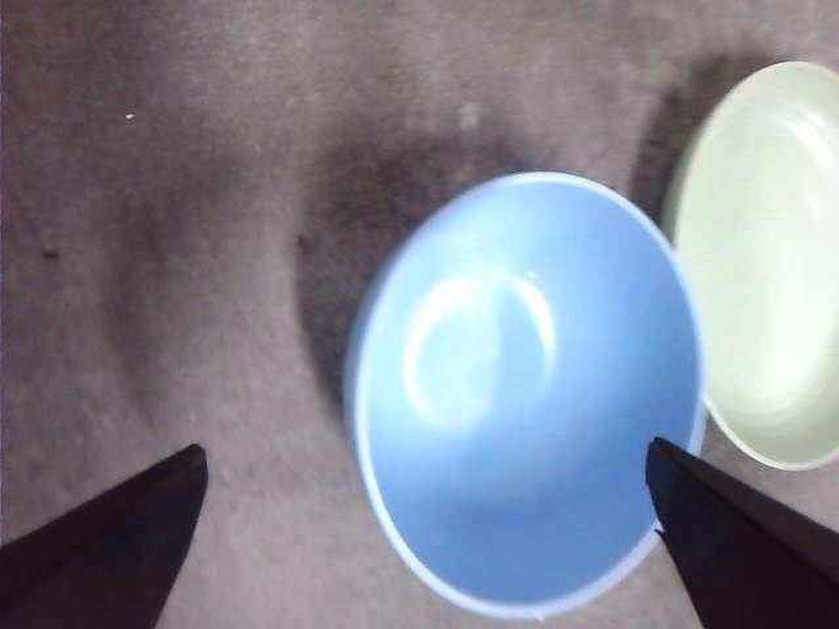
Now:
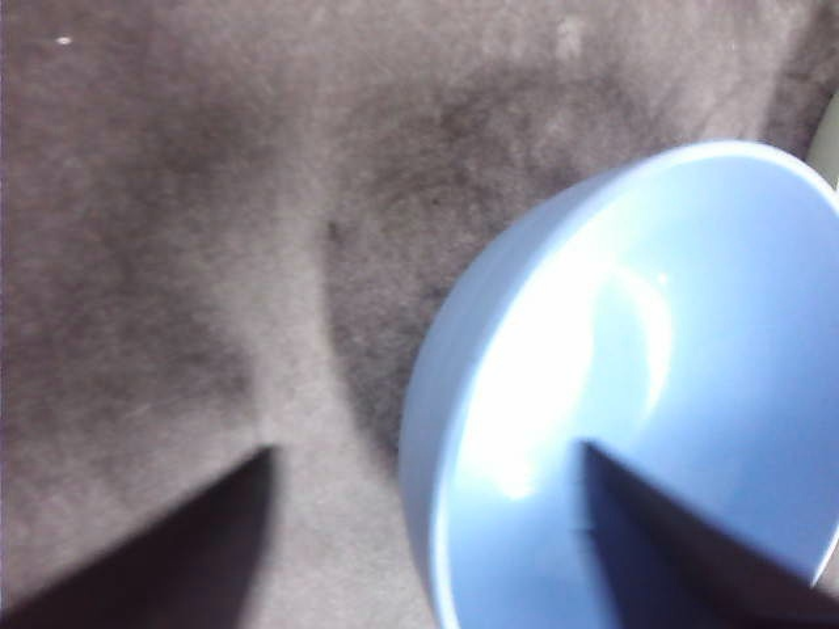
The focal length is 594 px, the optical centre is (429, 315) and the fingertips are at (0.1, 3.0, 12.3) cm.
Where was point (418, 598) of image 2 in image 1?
[369, 532]
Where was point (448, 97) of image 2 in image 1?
[382, 155]
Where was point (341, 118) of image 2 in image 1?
[307, 167]
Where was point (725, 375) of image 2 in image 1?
[597, 354]
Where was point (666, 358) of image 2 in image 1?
[555, 344]
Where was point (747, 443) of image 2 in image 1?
[615, 404]
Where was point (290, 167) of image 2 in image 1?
[271, 198]
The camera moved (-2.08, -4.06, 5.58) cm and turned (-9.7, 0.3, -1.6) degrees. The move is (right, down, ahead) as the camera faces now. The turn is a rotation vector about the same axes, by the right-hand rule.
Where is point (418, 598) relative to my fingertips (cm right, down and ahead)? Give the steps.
Same point in image 1: (369, 532)
Lens distortion: small
Corrected for the turn = (369, 532) rotated by (9.7, -0.3, 1.6) degrees = (364, 422)
Parallax in y = 422 - 598 = -176 px
Pixels from centre = 422 - 315 = 107 px
Depth = (focal length · move down - pixels from centre · move ahead) / parallax = (594 · (-4.06) - 107 · 5.58) / (-176) = (-2411.64 - 597.06) / (-176) = -3008.7 / (-176) = 17.1 cm
Right of the camera = (x - centre x) · depth / focal length = (418 - 429) · 17.1 / 594 = -0.3 cm
Down from the camera = (y - centre y) · depth / focal length = (598 - 315) · 17.1 / 594 = 8.1 cm
From the fingertips = (right, down, depth) - fingertips = (-0.3, 8.1, 17.1) - (0.1, 3.0, 12.3) = (-0.4, 5.1, 4.8) cm
Between the fingers? no
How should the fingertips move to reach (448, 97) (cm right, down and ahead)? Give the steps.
Same point in image 1: (382, 155)
Lens distortion: small
Corrected for the turn = (382, 155) rotated by (9.7, -0.3, 1.6) degrees = (382, 39)
Parallax in x = 382 - 448 = -66 px
Pixels from centre = 382 - 429 = -47 px
Depth = (focal length · move right - pixels from centre · move ahead) / parallax = (594 · (-2.08) - (-47) · 5.58) / (-66) = (-1235.52 - (-262.26)) / (-66) = -973.26 / (-66) = 14.7 cm
Right of the camera = (x - centre x) · depth / focal length = (448 - 429) · 14.7 / 594 = 0.5 cm
Down from the camera = (y - centre y) · depth / focal length = (97 - 315) · 14.7 / 594 = -5.4 cm
From the fingertips = (right, down, depth) - fingertips = (0.5, -5.4, 14.7) - (0.1, 3.0, 12.3) = (0.4, -8.4, 2.4) cm
Between the fingers? no
